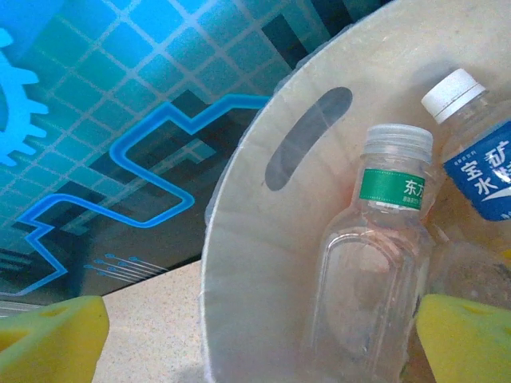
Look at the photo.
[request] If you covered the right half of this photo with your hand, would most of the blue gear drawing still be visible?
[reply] yes
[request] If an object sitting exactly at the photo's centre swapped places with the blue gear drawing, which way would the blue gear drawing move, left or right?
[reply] right
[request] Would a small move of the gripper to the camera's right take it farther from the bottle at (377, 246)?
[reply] no
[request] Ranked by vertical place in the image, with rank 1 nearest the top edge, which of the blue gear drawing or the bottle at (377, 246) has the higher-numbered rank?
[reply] the bottle
